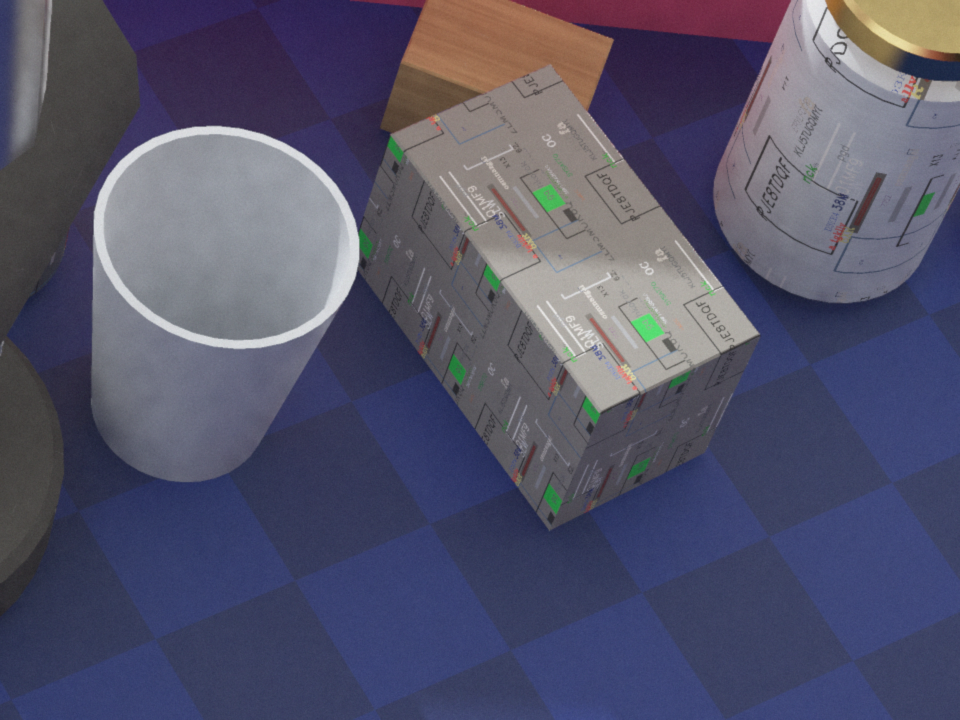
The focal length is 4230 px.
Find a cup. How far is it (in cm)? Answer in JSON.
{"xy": [212, 273], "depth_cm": 141.7}
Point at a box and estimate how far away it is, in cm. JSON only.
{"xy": [551, 295], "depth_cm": 139.2}
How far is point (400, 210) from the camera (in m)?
1.430
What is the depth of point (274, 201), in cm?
138.5
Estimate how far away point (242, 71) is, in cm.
151.2
